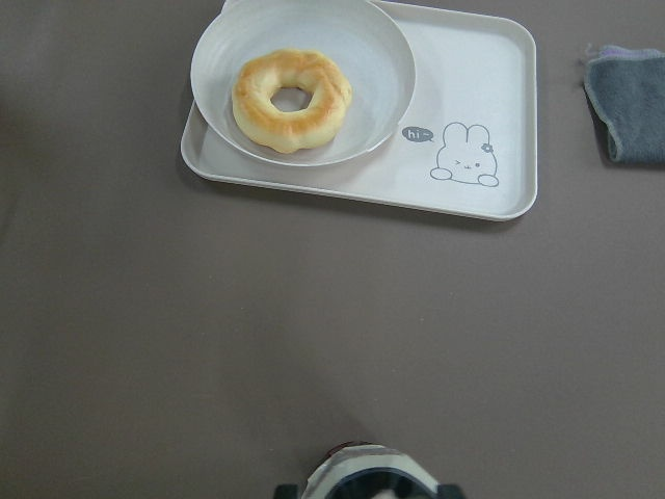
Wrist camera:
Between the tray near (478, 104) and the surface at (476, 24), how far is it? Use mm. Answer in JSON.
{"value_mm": 97}
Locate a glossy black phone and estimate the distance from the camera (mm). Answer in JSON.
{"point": null, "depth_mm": null}
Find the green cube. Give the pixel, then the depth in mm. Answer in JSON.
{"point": null, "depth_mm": null}
